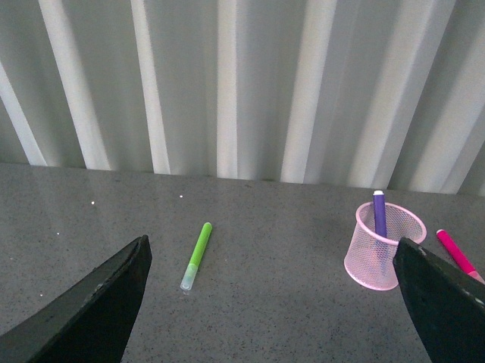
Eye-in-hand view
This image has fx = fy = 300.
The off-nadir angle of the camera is 60 degrees.
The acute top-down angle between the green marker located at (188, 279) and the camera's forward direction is 7 degrees.
